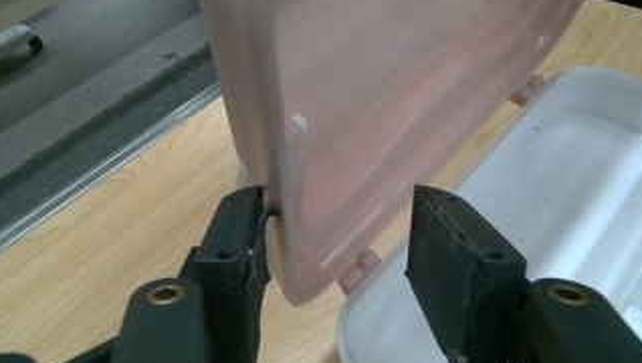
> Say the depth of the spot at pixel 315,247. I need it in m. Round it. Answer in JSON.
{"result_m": 0.18}
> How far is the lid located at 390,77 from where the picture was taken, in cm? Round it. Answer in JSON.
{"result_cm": 19}
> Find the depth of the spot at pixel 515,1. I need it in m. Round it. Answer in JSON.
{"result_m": 0.25}
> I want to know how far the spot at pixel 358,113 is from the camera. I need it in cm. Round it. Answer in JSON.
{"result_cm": 19}
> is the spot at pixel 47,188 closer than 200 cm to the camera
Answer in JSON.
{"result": true}
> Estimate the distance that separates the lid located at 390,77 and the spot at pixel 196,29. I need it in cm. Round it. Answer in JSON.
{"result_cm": 153}
